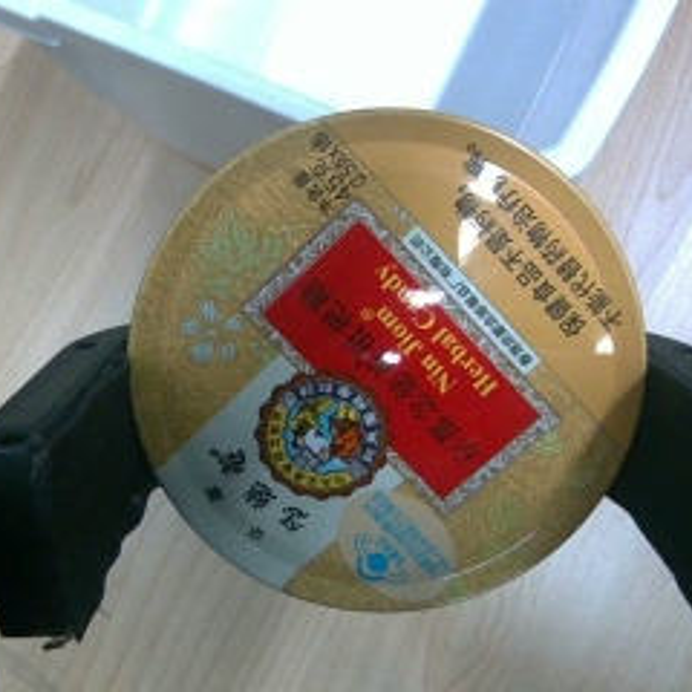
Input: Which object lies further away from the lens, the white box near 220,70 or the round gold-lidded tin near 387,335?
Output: the white box
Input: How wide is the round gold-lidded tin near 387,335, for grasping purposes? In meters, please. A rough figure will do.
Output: 0.07 meters
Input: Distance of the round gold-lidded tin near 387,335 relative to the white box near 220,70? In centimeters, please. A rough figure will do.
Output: 8 centimeters
